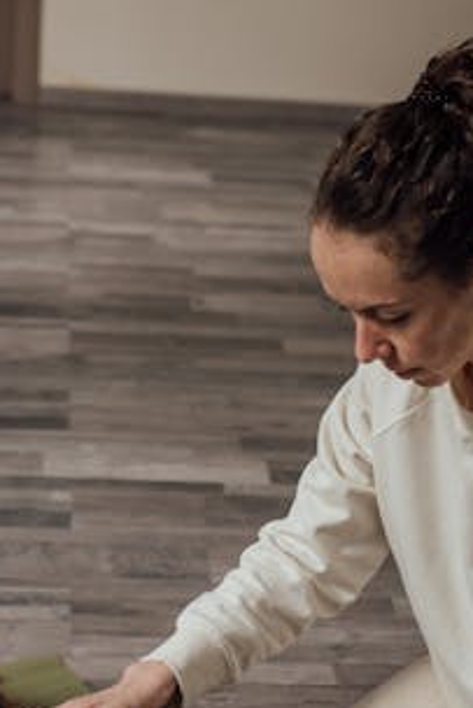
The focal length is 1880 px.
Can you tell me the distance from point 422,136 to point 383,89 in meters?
3.81

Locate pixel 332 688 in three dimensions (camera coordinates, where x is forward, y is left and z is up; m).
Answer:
(2.43, -0.12, -0.43)

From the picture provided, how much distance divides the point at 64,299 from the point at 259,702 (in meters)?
1.50

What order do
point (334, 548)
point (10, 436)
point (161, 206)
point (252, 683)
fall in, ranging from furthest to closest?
1. point (161, 206)
2. point (10, 436)
3. point (252, 683)
4. point (334, 548)

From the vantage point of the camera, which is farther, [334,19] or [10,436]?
[334,19]

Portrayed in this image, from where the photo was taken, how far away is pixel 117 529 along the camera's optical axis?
279cm

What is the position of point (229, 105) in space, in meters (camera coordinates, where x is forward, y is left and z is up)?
(5.22, 0.02, 0.69)

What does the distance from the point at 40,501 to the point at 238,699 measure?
23.8 inches

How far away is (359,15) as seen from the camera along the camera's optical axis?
517 cm

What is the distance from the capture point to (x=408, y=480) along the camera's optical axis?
183 cm

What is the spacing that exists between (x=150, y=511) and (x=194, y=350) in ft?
2.28

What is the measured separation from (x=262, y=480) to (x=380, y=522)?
1048 mm

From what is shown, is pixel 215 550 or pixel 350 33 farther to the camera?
pixel 350 33

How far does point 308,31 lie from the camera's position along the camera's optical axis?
5.17m

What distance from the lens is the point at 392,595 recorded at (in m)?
2.68

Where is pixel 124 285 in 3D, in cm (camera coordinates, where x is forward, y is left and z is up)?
(384, 23, 14)

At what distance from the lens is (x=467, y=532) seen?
180cm

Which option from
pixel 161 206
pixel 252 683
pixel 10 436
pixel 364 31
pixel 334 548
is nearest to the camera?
pixel 334 548

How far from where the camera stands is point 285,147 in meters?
5.03

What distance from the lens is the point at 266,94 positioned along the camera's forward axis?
206 inches

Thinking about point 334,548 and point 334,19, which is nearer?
point 334,548

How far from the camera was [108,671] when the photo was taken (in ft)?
7.92

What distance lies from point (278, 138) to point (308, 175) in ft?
1.24
